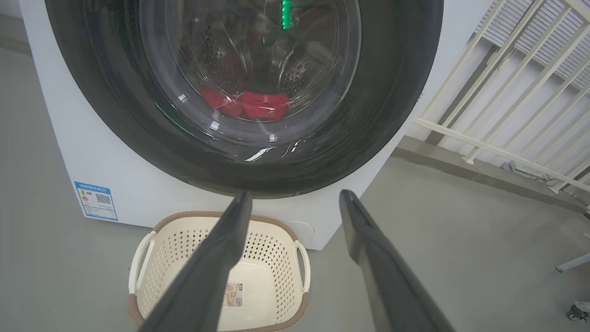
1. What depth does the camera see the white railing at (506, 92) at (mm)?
Depth: 1362 mm.
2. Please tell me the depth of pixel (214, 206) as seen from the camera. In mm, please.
Estimated at 519 mm.
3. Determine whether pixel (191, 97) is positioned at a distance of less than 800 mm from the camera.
yes
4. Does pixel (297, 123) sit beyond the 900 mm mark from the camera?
no
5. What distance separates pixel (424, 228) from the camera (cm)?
Close to 99.5 cm.
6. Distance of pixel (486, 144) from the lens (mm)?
That's 1570 mm.
